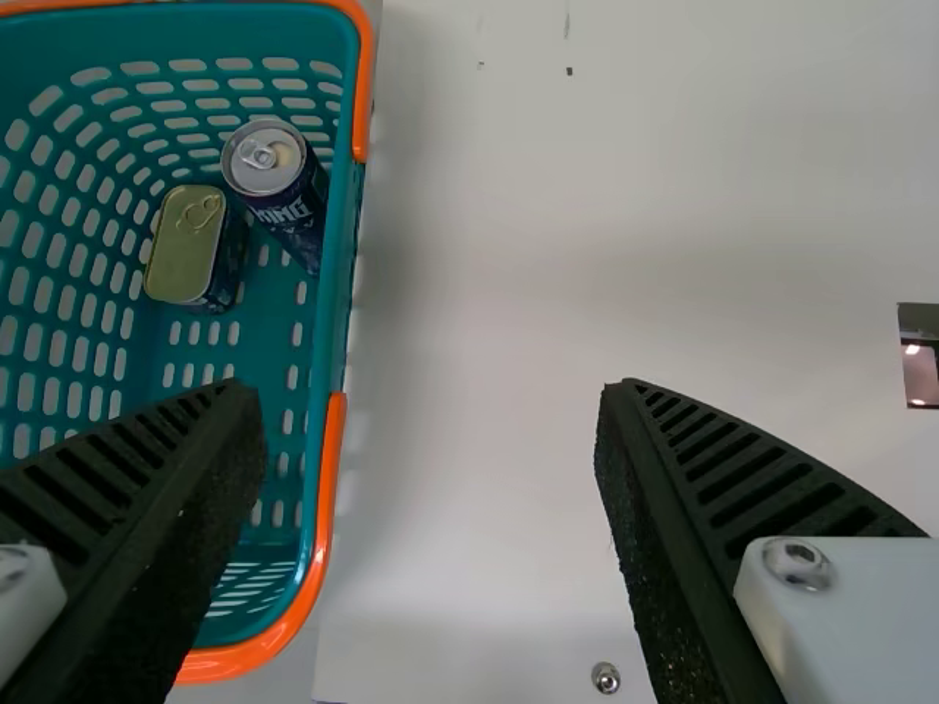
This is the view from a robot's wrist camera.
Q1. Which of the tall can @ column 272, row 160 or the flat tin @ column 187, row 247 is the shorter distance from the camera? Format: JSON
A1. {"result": "tall can"}

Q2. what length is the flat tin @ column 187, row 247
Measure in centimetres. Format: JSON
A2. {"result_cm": 10.1}

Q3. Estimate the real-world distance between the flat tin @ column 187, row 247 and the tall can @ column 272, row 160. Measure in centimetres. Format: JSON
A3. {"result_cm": 15.1}

